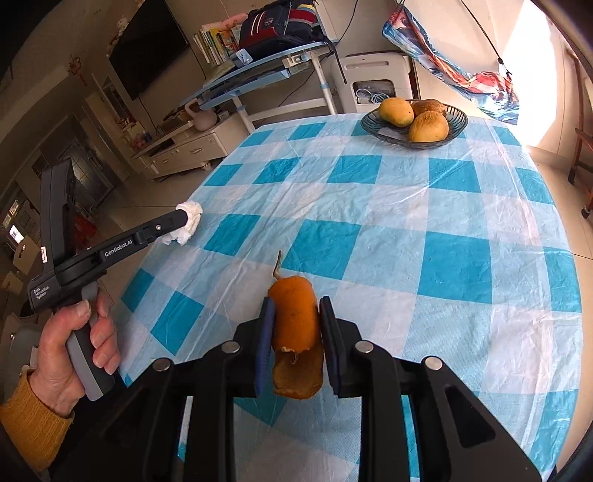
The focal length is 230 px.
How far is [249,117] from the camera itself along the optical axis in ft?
4.156

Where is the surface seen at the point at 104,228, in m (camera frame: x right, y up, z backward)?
(-2.546, 0.264, -2.207)

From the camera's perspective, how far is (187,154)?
1525 mm

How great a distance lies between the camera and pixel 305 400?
115 millimetres

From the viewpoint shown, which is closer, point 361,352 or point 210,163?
point 361,352

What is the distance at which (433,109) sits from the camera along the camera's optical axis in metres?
0.219

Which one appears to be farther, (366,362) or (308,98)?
(308,98)

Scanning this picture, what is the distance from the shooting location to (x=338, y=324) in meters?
0.089

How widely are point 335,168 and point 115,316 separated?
0.349 metres

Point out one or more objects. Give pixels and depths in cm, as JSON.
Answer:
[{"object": "orange peel", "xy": [295, 333], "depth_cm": 9.7}, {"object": "checked tablecloth", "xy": [407, 230], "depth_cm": 16.6}]

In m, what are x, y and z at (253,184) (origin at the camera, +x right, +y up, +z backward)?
(-0.059, 0.086, -0.295)

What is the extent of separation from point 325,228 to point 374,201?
0.052m

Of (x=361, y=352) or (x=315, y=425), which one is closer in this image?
(x=361, y=352)

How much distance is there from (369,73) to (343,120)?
72.7cm

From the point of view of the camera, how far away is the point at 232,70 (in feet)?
2.715

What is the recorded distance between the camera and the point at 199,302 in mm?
195

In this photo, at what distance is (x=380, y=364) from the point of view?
0.063 m

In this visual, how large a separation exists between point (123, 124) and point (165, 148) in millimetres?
1259
